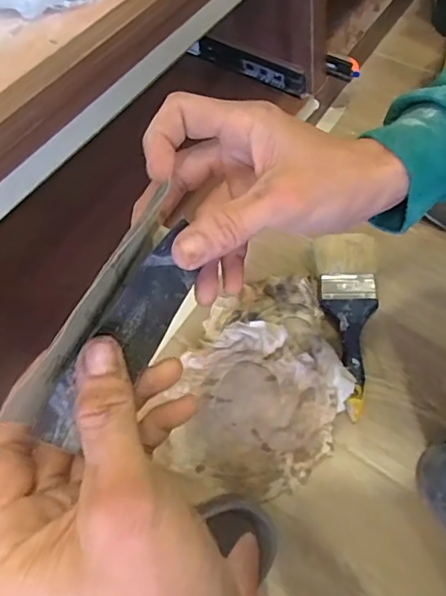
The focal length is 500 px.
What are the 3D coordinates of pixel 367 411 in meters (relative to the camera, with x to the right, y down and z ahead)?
(0.167, 0.115, 0.588)

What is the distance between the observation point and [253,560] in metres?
0.51

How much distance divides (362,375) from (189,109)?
430mm

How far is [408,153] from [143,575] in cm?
21.4

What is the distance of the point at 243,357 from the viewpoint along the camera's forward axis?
2.019ft

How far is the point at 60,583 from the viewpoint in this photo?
20.9cm

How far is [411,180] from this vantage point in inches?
10.23

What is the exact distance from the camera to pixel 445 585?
20.78 inches

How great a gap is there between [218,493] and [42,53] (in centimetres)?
46.0

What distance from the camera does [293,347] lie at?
592 mm

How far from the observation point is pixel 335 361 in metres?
0.59

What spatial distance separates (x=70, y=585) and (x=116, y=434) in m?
0.05

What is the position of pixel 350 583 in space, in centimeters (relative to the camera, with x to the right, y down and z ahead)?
(12.9, 25.6, 54.6)

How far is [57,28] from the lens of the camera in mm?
334

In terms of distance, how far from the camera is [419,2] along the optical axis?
2.745 feet

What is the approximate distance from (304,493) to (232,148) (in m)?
0.42

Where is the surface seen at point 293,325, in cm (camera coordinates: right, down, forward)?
(8.9, 2.2, 60.9)
